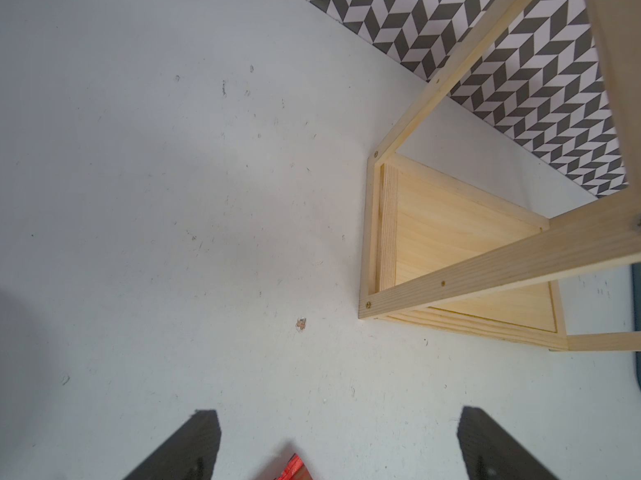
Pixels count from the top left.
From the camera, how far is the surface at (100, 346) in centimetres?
Roughly 19.4 centimeters

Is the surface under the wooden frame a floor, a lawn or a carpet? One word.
Floor

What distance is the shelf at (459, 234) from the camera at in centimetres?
Roughly 34.4 centimeters

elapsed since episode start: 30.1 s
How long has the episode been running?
It has been running for 30.1 s.

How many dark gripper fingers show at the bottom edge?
Two dark gripper fingers are visible.

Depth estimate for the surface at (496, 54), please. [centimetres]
Roughly 39.9 centimeters

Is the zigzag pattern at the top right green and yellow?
No, the pattern is dark grey and white.

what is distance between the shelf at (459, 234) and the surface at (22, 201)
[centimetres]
Roughly 41.3 centimeters

